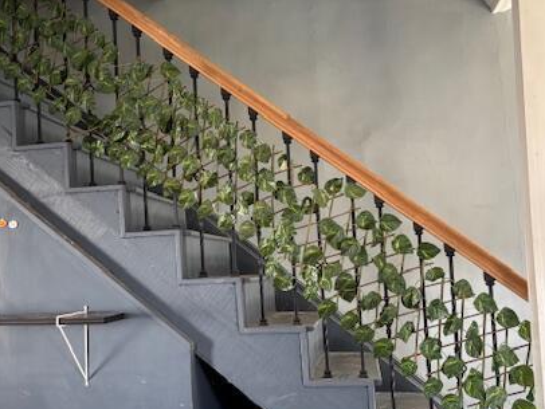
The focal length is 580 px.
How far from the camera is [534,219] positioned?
2.14 meters

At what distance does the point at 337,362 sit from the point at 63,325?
4.24 ft

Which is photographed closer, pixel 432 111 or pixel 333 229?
pixel 333 229

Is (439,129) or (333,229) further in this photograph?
(439,129)

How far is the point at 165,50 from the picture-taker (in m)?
2.54

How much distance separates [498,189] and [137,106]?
204cm

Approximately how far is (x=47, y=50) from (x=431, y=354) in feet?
9.57

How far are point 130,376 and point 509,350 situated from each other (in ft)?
4.82

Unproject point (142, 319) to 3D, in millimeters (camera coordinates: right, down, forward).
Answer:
(-547, 488, 2405)

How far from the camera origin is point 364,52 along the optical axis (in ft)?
11.6

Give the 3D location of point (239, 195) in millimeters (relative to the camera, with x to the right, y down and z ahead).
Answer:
(-153, -43, 2658)

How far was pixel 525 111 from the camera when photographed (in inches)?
85.6

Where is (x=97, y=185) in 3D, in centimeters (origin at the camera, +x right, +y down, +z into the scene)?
(-82, -9, 265)

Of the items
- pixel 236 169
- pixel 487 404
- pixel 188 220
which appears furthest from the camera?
pixel 188 220

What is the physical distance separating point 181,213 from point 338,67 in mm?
1327

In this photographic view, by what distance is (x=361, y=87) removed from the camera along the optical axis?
351 cm

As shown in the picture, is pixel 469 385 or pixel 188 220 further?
pixel 188 220

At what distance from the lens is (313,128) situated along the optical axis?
139 inches

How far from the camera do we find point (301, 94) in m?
3.56

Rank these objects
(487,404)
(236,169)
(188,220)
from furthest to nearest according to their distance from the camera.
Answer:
1. (188,220)
2. (236,169)
3. (487,404)

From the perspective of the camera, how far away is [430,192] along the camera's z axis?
341 cm

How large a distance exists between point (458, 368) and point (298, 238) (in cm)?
142

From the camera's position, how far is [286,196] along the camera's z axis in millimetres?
2391
